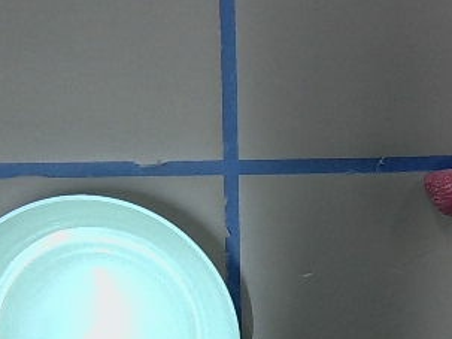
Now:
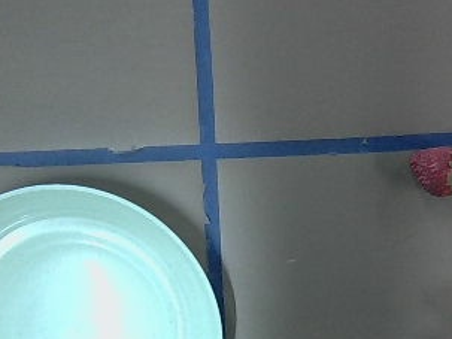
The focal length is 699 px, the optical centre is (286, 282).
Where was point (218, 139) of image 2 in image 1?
[241, 155]
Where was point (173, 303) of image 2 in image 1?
[192, 313]
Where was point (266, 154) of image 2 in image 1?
[286, 171]
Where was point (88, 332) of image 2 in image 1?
out of view
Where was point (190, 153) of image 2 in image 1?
[213, 168]
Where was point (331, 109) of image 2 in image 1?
[351, 130]
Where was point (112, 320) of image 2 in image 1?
[132, 328]
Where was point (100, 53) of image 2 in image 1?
[130, 70]
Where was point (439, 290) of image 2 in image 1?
[449, 307]
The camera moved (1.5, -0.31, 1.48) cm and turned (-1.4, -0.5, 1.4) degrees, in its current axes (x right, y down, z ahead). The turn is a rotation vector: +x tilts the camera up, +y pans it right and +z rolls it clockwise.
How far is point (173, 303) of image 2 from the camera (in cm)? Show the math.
In image 1: (192, 313)
Lens distortion: small
Corrected for the turn = (192, 313) rotated by (1.4, 0.5, -1.4) degrees = (199, 298)
Shift in x = 199 − 173 = 26 px
Pixels from centre = 199 − 286 = -87 px
Depth = (focal length × move right − pixels from centre × move ahead) ÷ shift = (699 × 1.5 − (-87) × 1.48) ÷ 26 = (1048.5 − (-128.76)) ÷ 26 = 1177.26 ÷ 26 = 45.3 cm
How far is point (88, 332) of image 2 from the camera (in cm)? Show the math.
In image 1: out of view, so can't triangulate
Estimated depth ≈ 46.4 cm
